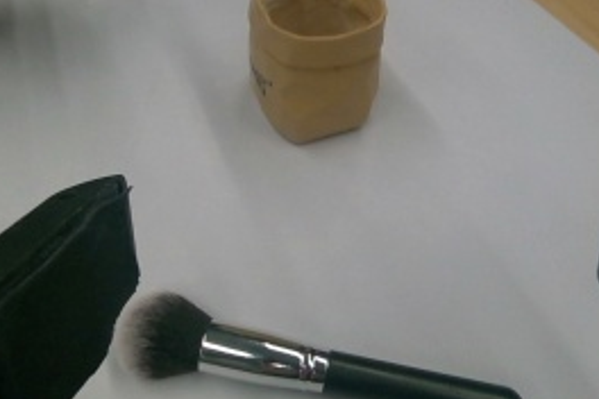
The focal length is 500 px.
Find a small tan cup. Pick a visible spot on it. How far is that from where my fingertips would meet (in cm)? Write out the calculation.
Where the fingertips would meet: at (362, 187), depth ≈ 11.2 cm
Small tan cup: at (336, 75), depth ≈ 25.4 cm
Forward = object depth − fingertip depth = 25.4 − 11.2 = 14.2 cm
Right of the fingertips ≈ -0.2 cm
Down from the fingertips ≈ -4.9 cm
Total distance = √(forward² + right² + down²) = √(14.2² + (-0.2)² + (-4.9)²) = 15.0 cm
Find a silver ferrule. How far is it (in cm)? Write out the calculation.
Location: (248, 357)
Opposite edges: (203, 345), (325, 372)
Span in the image = √((325 − 203)² + (372 − 345)²) = 125 px
True span ≈ 4.9 cm
Distance = focal length × true span ÷ span in the image = 500 × 4.9 ÷ 125 = 19.6 cm
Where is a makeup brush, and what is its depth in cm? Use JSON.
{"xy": [173, 343], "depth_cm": 19.2}
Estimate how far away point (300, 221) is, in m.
0.257
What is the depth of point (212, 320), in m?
0.206
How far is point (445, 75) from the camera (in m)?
0.340
